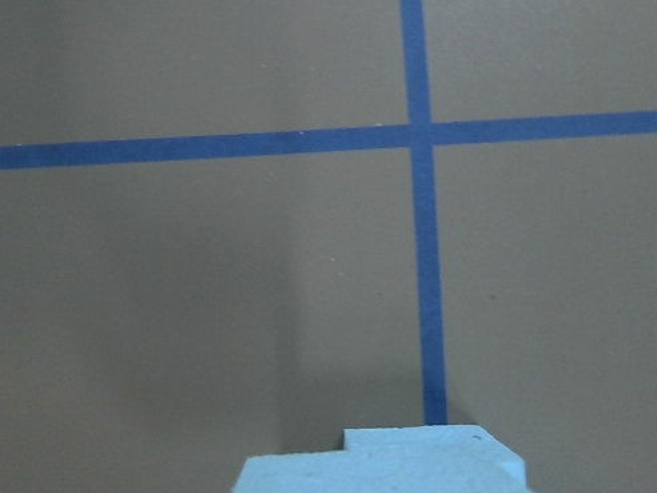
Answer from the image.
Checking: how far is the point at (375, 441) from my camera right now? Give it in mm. ~246 millimeters
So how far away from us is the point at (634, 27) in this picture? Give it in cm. ~28 centimeters
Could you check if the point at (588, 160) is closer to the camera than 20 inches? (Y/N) Y
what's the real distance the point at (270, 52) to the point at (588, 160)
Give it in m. ~0.15 meters
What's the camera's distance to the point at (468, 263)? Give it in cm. ~27 centimeters
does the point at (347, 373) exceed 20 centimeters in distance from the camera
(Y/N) Y
